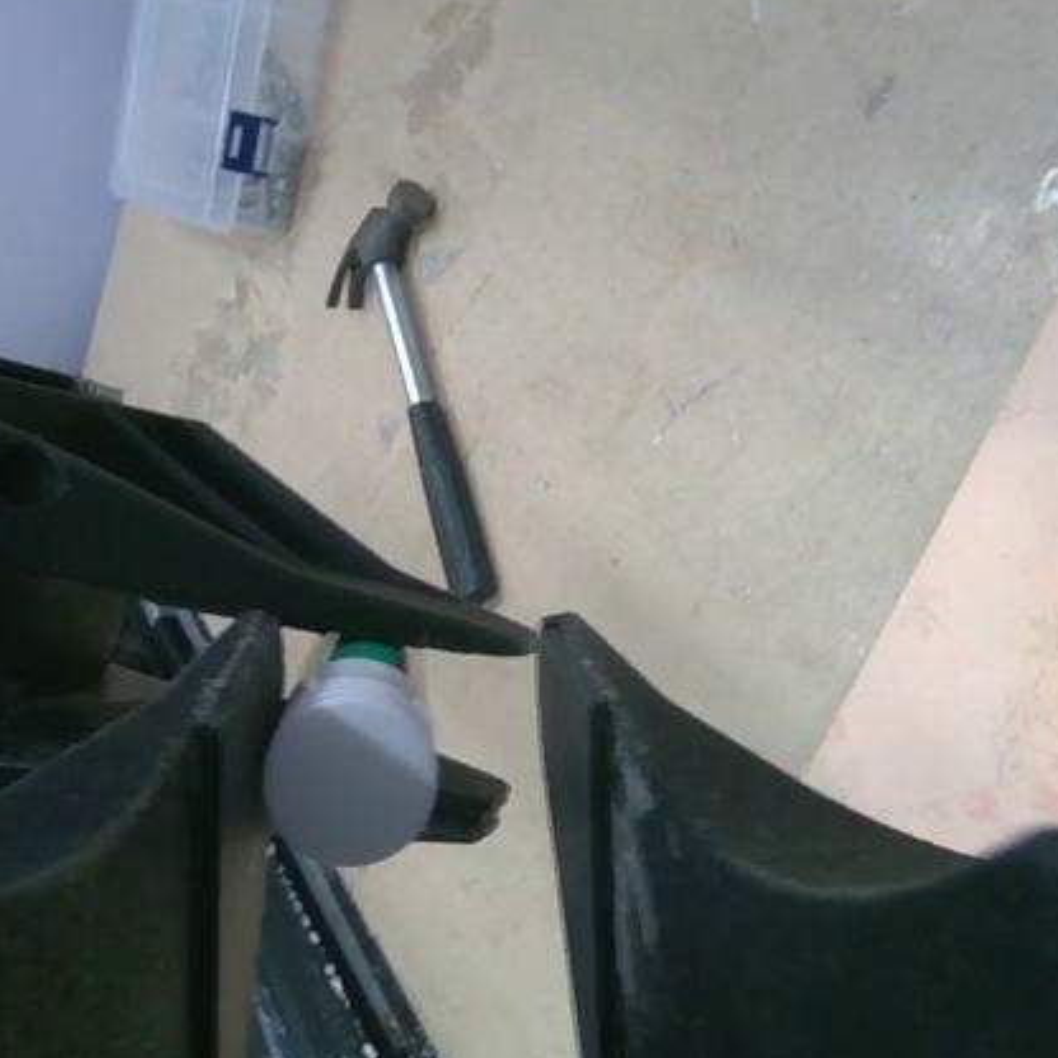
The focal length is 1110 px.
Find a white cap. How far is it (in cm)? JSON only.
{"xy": [347, 774], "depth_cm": 12.9}
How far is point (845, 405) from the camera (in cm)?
29.2
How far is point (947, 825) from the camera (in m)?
0.27
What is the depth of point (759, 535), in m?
0.31
